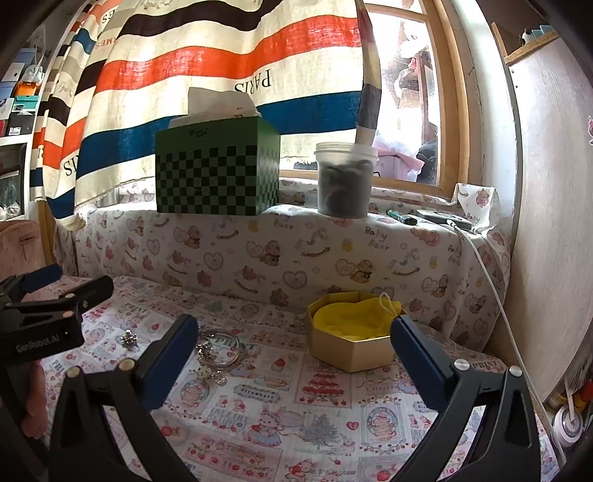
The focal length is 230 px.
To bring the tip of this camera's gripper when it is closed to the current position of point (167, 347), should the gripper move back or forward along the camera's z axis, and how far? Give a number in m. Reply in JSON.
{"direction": "back", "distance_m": 0.057}

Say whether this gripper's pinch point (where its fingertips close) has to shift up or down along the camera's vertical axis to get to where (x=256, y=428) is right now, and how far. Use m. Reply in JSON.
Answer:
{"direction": "down", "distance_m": 0.110}

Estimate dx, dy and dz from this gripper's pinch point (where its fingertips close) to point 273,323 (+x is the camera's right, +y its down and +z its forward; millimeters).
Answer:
(-31, 64, 173)

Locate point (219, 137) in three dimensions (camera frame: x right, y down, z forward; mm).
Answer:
(-99, -148, 260)

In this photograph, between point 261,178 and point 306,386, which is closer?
point 306,386

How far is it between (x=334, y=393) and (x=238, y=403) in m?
0.09

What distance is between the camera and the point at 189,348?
8.8 centimetres

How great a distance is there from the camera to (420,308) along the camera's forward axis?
0.31m

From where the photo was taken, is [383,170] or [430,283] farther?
[383,170]

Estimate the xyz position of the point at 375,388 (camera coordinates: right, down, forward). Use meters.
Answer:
(0.081, 0.138, 0.187)

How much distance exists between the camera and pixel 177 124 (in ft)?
0.90

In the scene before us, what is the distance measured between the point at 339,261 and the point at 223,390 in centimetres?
22.2

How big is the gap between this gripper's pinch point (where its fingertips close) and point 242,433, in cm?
12.0

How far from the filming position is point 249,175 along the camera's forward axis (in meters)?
0.27

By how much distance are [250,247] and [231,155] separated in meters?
0.13

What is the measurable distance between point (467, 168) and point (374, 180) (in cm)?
20.5

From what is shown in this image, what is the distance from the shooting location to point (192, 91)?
0.925 feet

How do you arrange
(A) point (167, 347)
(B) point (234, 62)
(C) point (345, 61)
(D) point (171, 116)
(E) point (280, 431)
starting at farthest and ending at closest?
(B) point (234, 62) > (D) point (171, 116) > (C) point (345, 61) > (E) point (280, 431) > (A) point (167, 347)

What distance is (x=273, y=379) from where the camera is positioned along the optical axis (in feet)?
0.67

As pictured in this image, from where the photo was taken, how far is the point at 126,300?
11.57 inches

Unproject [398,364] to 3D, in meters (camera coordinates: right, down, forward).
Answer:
(0.118, 0.130, 0.217)

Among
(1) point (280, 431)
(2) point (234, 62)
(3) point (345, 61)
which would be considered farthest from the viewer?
(2) point (234, 62)

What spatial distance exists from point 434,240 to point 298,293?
21.4 centimetres

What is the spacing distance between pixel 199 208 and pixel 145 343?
199 mm

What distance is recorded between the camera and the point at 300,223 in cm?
30.6

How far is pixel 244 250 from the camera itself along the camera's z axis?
33.1 cm

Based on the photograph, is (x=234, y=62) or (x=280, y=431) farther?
(x=234, y=62)
